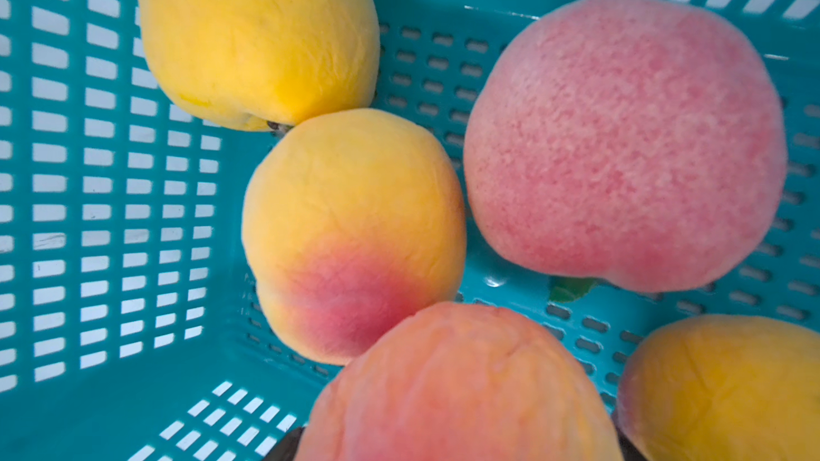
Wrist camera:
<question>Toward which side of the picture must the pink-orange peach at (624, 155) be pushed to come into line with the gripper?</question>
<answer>Left</answer>
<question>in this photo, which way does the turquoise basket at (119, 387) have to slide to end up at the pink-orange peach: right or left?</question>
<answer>Right</answer>
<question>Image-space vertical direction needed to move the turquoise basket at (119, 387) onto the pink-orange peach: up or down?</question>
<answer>Up</answer>
